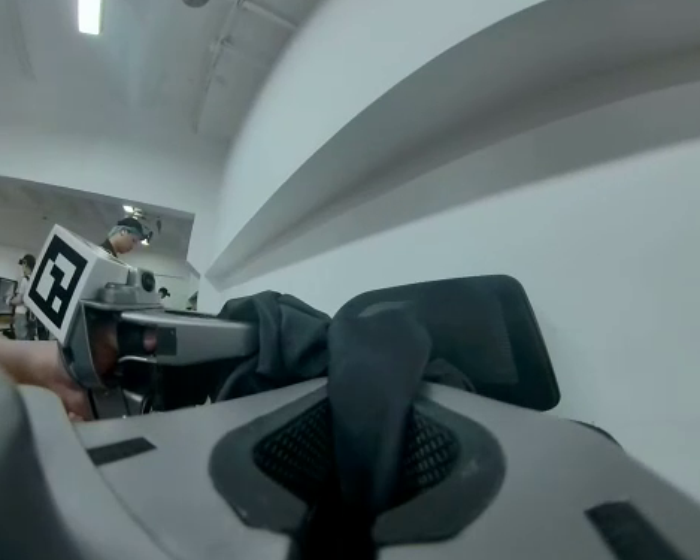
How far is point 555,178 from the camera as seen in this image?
0.21m

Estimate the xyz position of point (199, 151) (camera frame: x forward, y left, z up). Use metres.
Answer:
(1.733, 1.447, 1.167)

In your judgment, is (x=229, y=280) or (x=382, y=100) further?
(x=229, y=280)

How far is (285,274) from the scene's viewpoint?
0.75 metres

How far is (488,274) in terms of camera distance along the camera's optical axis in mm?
277

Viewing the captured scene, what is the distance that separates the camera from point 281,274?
2.560ft

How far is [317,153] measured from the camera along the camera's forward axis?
1.340 feet

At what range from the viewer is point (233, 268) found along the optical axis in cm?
134.3

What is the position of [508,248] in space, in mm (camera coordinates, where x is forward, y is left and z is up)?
(259, -212, 39)

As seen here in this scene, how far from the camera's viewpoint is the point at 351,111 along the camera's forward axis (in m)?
0.32

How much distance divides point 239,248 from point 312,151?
0.76m

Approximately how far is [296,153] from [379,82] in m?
0.26

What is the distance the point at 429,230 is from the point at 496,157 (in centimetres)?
16.1

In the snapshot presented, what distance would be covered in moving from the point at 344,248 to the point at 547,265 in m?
0.40

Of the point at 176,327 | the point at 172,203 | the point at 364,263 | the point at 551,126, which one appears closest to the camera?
the point at 176,327

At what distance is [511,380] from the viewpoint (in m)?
0.20

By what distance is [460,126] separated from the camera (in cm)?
31.1

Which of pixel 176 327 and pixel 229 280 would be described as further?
pixel 229 280

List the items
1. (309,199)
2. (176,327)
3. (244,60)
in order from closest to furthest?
1. (176,327)
2. (309,199)
3. (244,60)

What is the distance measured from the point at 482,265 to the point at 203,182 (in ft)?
7.63

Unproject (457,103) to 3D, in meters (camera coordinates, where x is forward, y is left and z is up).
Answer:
(0.267, -0.165, 0.274)

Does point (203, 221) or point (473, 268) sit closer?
point (473, 268)

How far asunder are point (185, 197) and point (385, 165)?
2048 millimetres
